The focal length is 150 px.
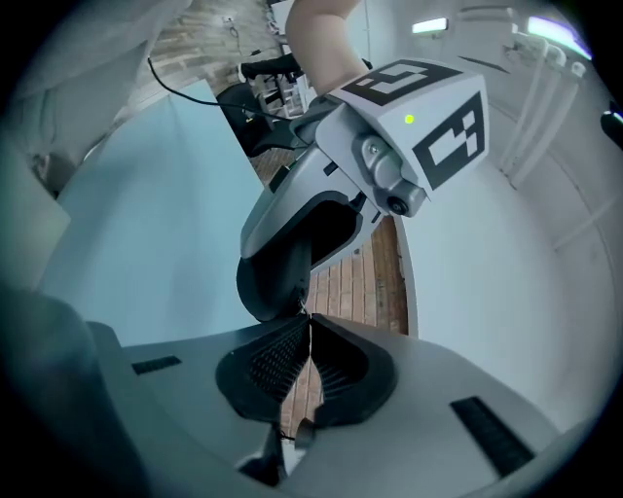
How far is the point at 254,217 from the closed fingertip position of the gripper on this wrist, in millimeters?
86

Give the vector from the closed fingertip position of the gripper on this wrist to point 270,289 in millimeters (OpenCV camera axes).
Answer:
(-27, -17, 9)

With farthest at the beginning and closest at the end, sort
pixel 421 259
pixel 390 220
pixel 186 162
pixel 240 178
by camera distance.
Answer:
pixel 390 220 > pixel 421 259 > pixel 240 178 > pixel 186 162

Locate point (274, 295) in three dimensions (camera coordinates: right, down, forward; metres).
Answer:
(-0.030, 0.040, 0.114)

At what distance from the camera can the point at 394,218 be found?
78.5 centimetres

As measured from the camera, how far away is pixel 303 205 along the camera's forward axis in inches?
4.32

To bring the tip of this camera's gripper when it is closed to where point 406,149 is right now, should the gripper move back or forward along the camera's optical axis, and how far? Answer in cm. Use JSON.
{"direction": "back", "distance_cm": 3.5}

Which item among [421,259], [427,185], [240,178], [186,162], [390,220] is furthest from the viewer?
[390,220]

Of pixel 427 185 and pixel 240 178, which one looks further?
pixel 240 178

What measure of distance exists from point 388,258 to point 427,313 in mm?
337

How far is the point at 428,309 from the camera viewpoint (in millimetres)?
485

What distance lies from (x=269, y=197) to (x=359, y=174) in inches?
2.82

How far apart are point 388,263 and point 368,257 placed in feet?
0.371

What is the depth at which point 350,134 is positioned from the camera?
8.5cm

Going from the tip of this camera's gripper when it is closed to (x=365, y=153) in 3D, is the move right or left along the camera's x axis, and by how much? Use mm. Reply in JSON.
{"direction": "right", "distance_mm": 44}

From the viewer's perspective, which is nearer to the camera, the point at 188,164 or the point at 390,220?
the point at 188,164

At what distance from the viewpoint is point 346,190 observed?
112 mm

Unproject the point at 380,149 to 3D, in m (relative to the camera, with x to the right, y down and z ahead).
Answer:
(0.049, -0.069, 0.088)

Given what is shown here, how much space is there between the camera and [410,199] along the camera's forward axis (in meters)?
0.102

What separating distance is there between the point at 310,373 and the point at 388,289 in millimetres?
548

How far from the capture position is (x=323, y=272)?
756 mm

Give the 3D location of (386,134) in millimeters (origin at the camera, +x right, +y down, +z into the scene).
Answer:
(43, -64, 68)

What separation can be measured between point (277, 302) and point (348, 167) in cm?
11.8

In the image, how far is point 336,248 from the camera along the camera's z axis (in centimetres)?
14.8

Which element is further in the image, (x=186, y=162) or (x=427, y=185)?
(x=186, y=162)

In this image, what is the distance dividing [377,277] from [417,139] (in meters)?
0.726

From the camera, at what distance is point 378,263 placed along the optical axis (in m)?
0.732
